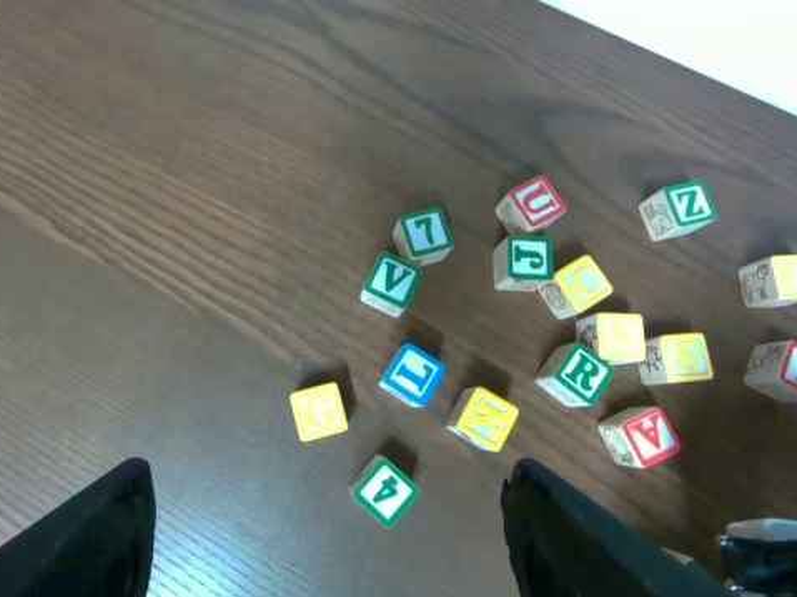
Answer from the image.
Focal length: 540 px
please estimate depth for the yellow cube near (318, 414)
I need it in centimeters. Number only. 33.1
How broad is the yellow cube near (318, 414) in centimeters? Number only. 2.9
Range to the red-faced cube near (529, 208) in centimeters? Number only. 36.2
